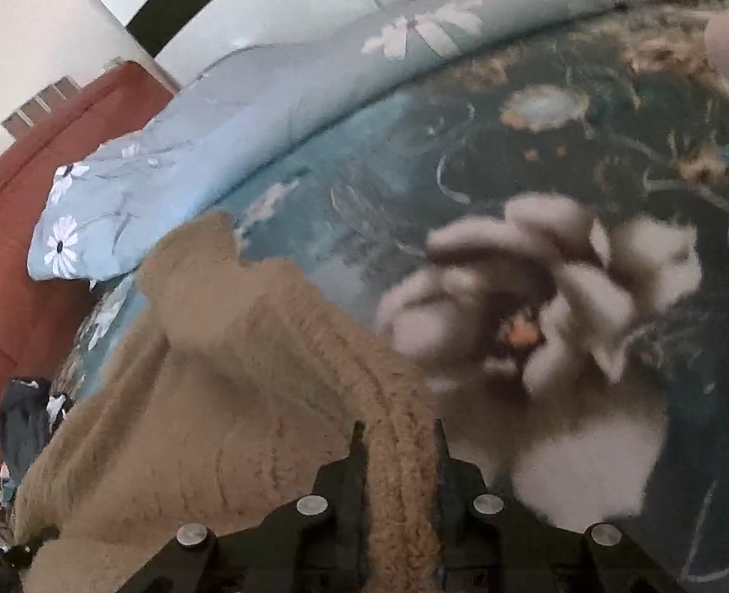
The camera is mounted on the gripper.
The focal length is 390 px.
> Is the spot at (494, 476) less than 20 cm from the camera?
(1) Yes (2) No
1
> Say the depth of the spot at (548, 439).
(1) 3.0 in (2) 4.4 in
2
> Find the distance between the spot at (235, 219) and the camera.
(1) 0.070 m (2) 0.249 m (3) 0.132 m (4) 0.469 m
4
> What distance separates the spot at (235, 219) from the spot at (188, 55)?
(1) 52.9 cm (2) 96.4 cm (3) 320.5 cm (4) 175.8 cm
4
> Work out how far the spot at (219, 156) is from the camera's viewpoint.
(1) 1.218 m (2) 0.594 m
2
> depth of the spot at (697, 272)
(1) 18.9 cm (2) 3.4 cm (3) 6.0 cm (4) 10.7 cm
4
